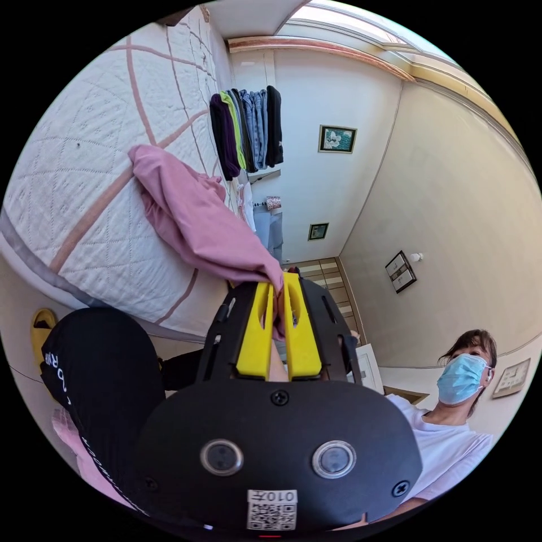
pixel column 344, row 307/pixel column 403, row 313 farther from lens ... Pixel column 344, row 307
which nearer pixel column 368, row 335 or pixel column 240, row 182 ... Pixel column 240, row 182
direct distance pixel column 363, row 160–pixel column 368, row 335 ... 357 cm
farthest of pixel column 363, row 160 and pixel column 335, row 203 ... Pixel column 335, row 203
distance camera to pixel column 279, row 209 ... 272 cm
